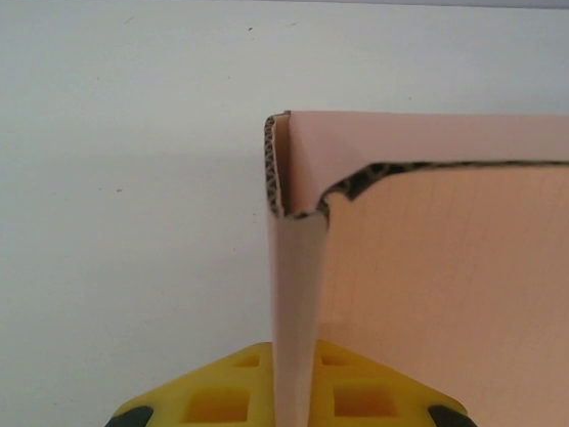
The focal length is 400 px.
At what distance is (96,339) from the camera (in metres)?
0.206

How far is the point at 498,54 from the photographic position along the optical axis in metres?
0.424

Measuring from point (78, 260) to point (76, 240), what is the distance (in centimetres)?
1.4

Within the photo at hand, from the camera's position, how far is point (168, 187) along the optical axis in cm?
26.6

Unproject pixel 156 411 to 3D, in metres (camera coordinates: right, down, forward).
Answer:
(-0.020, 0.031, 0.063)

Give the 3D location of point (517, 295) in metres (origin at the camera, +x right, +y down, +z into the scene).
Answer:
(0.069, 0.024, 0.119)

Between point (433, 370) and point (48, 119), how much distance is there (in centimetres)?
29.3

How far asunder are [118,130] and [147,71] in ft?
0.235

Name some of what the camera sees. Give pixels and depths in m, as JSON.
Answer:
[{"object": "paper box", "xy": [461, 297], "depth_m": 0.118}]

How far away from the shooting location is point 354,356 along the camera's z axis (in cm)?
8.2

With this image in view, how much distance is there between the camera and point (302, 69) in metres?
0.361

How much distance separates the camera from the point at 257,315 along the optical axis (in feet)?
0.741

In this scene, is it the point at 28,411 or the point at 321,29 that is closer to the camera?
the point at 28,411

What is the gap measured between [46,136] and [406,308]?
27.0 cm

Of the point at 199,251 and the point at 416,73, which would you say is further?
the point at 416,73

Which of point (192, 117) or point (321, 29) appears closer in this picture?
point (192, 117)

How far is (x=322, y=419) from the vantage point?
6.1cm

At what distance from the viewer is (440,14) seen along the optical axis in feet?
1.495
